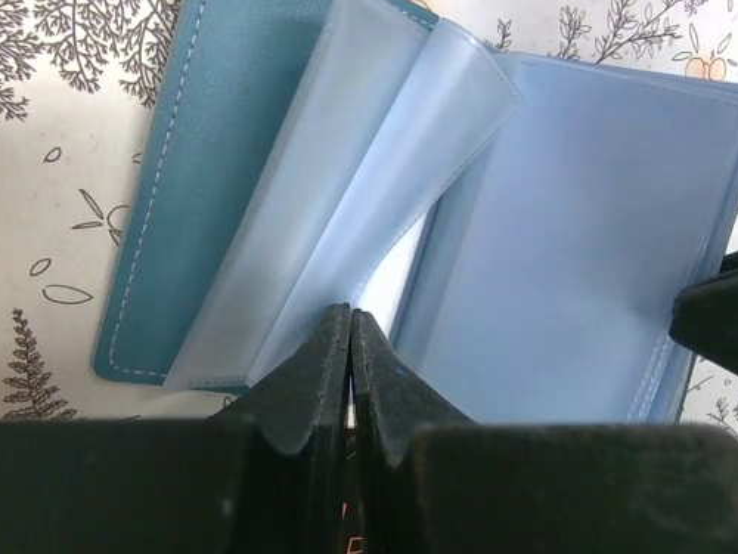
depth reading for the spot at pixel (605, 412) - 138 mm
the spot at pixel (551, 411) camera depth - 143 mm
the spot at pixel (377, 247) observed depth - 146 mm
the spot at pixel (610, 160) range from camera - 136 mm
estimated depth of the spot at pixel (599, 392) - 138 mm
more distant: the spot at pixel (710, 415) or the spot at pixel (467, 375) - The spot at pixel (710, 415)
